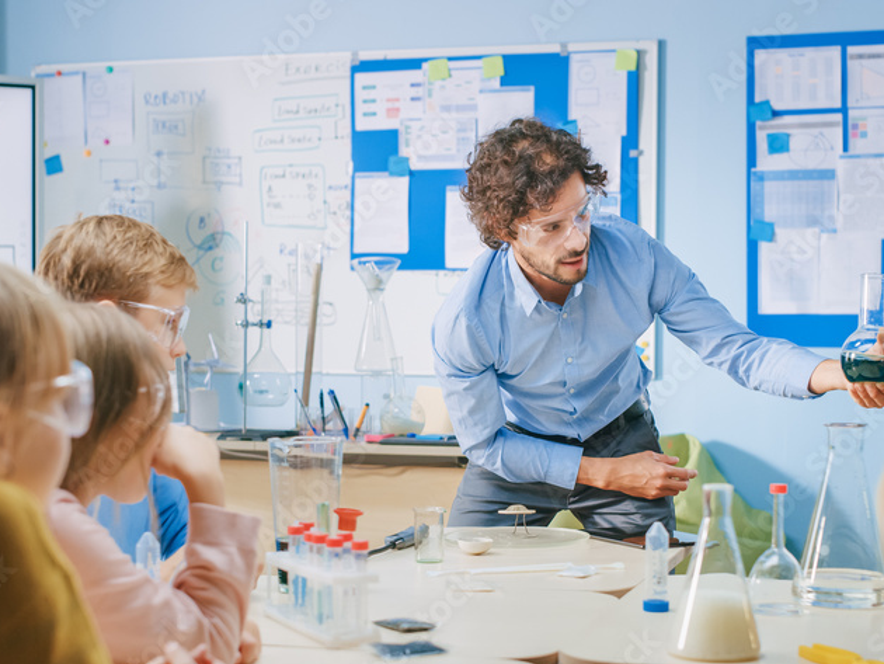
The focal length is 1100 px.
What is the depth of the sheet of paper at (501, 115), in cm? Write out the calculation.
Edges: (476, 113), (534, 113)
Physical span ~ 20.5 cm
Apparent span = 534 - 476 = 58 px
Distance from the camera = focal length * physical span / apparent span = 1100 * 20.5 / 58 = 388.8 cm
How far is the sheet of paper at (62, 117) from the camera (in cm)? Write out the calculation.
Edges: (63, 75), (67, 149)
Physical span ~ 29.3 cm
Apparent span = sqrt((67 - 63)**2 + (149 - 75)**2) = 74 px
Distance from the camera = focal length * physical span / apparent span = 1100 * 29.3 / 74 = 435.5 cm
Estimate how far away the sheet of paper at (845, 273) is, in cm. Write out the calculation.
Edges: (848, 232), (848, 314)
Physical span ~ 27.4 cm
Apparent span = 314 - 232 = 82 px
Distance from the camera = focal length * physical span / apparent span = 1100 * 27.4 / 82 = 367.6 cm
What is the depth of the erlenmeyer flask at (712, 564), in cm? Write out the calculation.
Edges: (716, 483), (715, 662)
Physical span ~ 22.4 cm
Apparent span = sqrt((716 - 715)**2 + (662 - 483)**2) = 179 px
Distance from the camera = focal length * physical span / apparent span = 1100 * 22.4 / 179 = 137.7 cm
